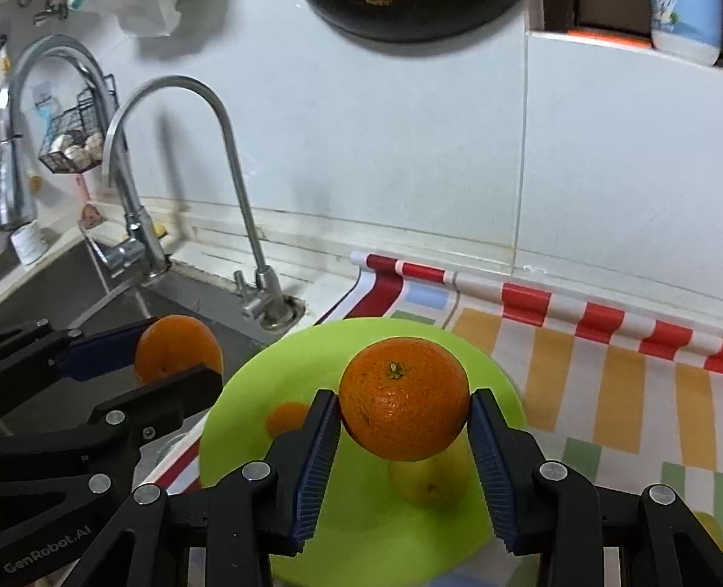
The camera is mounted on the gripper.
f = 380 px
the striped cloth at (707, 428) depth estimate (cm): 19.0
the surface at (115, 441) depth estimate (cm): 9.1
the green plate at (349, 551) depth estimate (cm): 17.7
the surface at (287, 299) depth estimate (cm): 41.4
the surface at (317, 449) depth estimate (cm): 9.2
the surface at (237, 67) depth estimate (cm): 36.1
